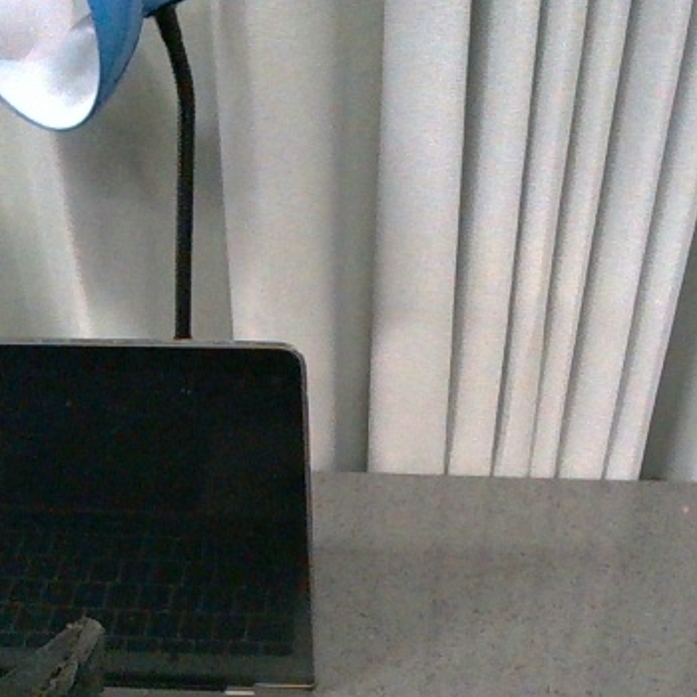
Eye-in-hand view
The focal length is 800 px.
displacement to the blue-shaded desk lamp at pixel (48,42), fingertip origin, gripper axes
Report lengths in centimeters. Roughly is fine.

left 15 centimetres, up 6 centimetres and forward 34 centimetres

